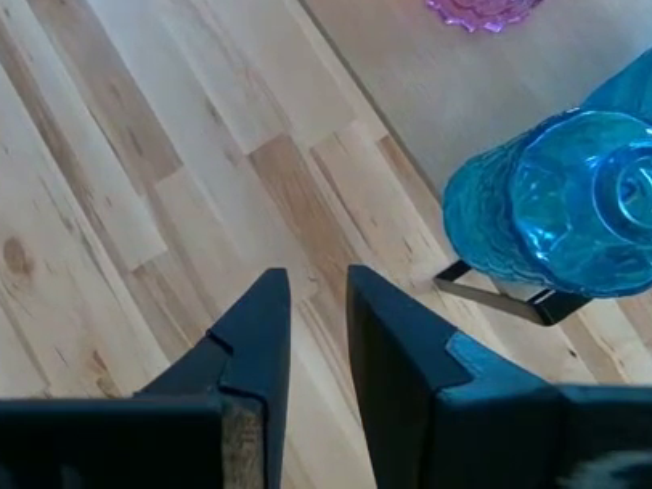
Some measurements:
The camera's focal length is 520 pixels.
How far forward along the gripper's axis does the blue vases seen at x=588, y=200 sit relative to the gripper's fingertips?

43 mm

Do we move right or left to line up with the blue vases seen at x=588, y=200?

right

